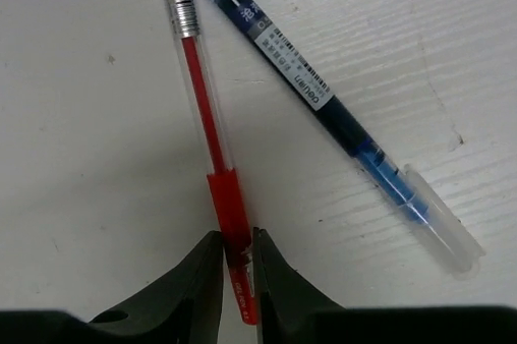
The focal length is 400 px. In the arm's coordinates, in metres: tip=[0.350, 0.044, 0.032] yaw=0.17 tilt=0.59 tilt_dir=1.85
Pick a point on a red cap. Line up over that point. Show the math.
Red cap: at (224, 183)
Spot straight below the gripper: (238, 238)
Error right in the picture ≈ -0.004 m
Error up in the picture ≈ 0.020 m
Picture right, in the arm's axes = (cos(yaw), sin(yaw)) = (cos(0.17), sin(0.17)) = (0.986, 0.169)
Picture up, in the arm's axes = (-sin(yaw), cos(yaw)) = (-0.169, 0.986)
Move = error right × picture right + error up × picture up = -0.004 × (0.986, 0.169) + 0.020 × (-0.169, 0.986) = (-0.007, 0.019) m
Target = tip + move = (0.350, 0.044) + (-0.007, 0.019) = (0.343, 0.063) m
Distance to move = √((-0.007)² + 0.019²) = 0.02025 m
Lined up before the move (within 0.02 m)? 0.02025 ≥ 0.02, so no
